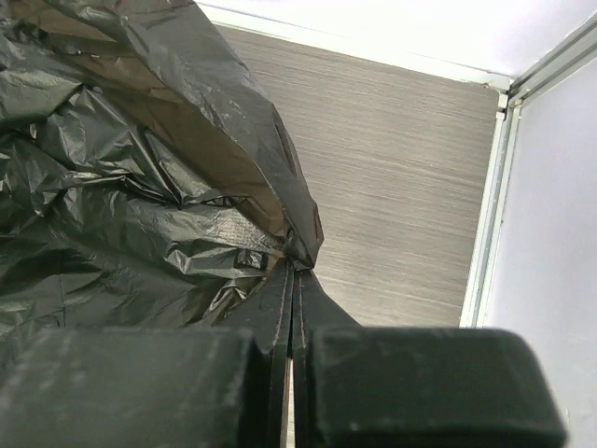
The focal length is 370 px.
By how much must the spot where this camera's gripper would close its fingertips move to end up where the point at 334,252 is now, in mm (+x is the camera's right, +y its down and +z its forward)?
(50, 22, 354)

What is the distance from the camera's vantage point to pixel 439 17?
0.48 meters

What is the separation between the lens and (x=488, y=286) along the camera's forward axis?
0.52 m

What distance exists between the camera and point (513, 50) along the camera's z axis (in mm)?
505

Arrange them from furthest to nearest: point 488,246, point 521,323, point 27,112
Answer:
point 488,246 > point 521,323 > point 27,112

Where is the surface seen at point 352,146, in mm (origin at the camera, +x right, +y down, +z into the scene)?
(75, -111, 523)

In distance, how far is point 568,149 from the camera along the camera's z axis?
44.0 centimetres

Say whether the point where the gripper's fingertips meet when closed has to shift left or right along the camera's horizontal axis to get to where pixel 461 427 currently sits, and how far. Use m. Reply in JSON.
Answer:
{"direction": "right", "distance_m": 0.016}

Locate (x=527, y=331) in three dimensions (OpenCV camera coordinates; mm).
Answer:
(277, 132, 440)

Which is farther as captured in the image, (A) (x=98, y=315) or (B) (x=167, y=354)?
(A) (x=98, y=315)

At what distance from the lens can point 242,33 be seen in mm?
540

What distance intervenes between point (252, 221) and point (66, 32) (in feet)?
0.38

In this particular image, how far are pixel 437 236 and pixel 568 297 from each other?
0.548ft

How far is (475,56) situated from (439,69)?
0.170 ft

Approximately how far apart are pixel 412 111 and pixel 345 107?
0.10 metres

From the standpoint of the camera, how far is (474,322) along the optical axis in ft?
1.65

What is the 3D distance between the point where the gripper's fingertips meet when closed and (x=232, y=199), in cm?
4.5

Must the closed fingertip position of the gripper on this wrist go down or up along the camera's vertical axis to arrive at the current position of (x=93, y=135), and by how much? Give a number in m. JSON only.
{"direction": "up", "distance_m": 0.059}

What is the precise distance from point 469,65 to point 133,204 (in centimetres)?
55.7

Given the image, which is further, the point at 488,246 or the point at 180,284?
the point at 488,246

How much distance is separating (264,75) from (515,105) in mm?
382

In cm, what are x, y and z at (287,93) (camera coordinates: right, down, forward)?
(-1.8, -18.9, 53.0)

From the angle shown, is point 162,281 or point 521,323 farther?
point 521,323

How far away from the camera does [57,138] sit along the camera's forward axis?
168 millimetres

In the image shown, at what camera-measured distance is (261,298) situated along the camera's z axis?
0.331 ft

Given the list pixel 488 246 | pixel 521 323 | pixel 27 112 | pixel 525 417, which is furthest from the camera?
pixel 488 246

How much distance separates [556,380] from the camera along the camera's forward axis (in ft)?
1.24
